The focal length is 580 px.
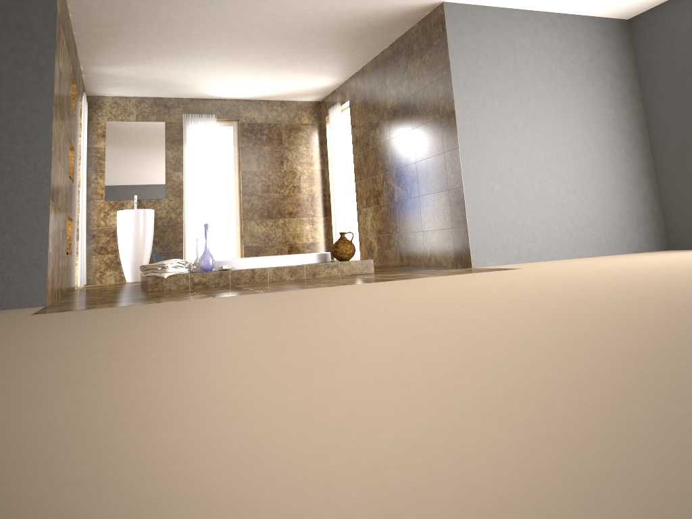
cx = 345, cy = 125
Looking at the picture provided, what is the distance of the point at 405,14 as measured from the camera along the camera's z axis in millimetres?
5881

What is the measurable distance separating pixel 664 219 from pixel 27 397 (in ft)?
20.4

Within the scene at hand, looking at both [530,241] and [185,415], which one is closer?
[185,415]

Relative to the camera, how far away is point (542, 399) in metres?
0.91

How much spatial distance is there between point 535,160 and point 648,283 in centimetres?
301

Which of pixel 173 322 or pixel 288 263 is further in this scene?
pixel 288 263

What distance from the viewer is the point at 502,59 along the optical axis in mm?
5728

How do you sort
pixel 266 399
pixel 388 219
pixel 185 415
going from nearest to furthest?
pixel 185 415 → pixel 266 399 → pixel 388 219

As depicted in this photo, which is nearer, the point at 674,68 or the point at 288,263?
the point at 288,263

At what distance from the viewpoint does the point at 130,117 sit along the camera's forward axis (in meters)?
8.06

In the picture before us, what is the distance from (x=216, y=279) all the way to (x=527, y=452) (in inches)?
178

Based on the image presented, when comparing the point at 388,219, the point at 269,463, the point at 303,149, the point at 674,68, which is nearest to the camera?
the point at 269,463

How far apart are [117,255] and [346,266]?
3.77 metres

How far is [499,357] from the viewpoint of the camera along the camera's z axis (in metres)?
1.26

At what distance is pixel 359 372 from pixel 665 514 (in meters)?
0.75

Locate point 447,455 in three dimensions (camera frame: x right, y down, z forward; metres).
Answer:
(0.12, 0.40, 0.71)

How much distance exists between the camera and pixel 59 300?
4.48 meters

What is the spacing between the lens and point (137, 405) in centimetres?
106

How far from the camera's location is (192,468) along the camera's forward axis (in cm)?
72

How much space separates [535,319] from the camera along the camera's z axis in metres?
1.77

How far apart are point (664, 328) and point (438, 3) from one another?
453cm

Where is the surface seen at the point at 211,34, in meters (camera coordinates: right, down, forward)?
(-1.39, -0.94, 6.04)

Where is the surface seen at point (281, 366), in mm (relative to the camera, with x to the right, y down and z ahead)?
(-146, 545, 1319)
